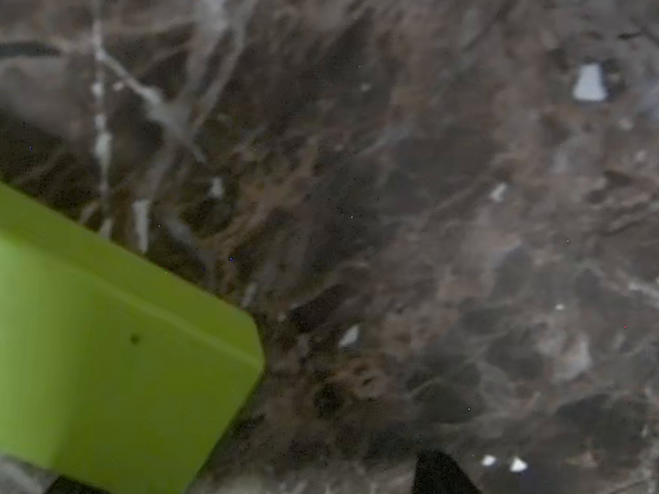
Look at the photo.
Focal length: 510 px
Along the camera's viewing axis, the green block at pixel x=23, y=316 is seven centimetres out.
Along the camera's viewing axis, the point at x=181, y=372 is eight centimetres out.
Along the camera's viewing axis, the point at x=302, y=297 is ten centimetres out.
